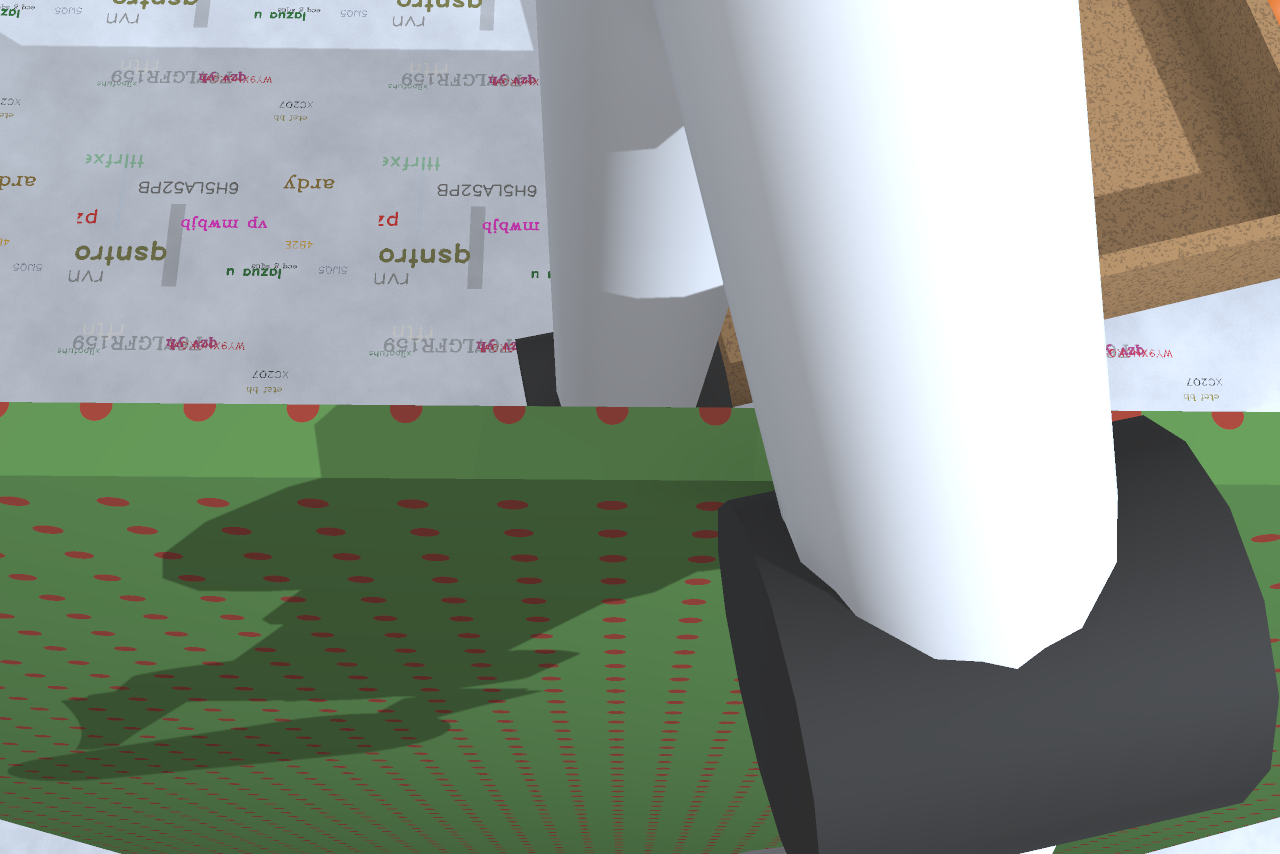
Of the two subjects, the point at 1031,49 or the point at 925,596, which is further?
the point at 925,596

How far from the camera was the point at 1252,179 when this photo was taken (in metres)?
1.01

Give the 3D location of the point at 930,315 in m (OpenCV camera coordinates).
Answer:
(0.048, -0.018, 0.253)

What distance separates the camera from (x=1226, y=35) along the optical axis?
1009 millimetres

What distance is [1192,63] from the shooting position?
104.4 cm

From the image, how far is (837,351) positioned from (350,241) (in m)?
0.77

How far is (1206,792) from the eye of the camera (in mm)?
322

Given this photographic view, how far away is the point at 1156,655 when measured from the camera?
1.000ft

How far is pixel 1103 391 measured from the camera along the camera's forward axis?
0.28 metres

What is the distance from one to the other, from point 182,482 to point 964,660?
206 millimetres

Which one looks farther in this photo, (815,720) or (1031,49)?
(815,720)

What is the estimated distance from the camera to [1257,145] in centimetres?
100.3

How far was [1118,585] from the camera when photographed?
307mm

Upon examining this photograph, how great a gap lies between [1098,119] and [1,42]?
74.5 cm

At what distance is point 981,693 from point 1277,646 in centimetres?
32.2

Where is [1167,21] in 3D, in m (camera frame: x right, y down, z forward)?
(0.364, -0.280, 1.056)

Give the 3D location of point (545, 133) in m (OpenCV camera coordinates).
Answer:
(-0.027, -0.083, 0.434)

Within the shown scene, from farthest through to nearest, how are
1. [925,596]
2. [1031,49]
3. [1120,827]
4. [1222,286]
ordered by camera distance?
1. [1222,286]
2. [1120,827]
3. [925,596]
4. [1031,49]

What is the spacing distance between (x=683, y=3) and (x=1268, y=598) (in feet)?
1.16

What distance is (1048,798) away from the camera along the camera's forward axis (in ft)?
1.02

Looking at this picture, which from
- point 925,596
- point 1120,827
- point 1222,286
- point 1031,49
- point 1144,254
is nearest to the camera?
point 1031,49

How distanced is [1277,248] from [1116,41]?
201 millimetres

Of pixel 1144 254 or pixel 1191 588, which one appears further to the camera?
pixel 1144 254
